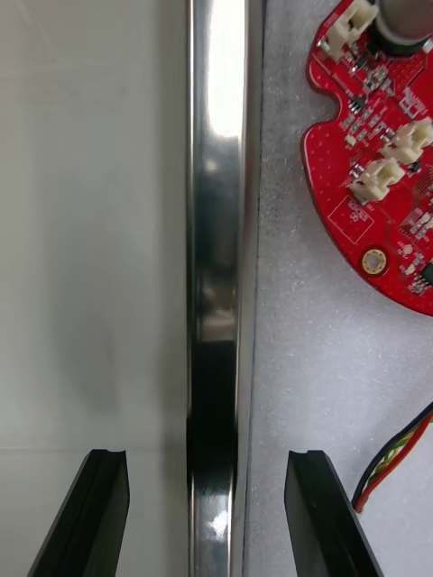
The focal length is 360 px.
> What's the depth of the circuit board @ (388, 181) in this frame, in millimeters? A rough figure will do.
75 millimeters
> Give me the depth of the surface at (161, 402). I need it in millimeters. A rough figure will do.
116 millimeters
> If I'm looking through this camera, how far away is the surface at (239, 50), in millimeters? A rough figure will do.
63 millimeters
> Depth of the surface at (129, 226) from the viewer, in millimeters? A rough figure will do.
101 millimeters
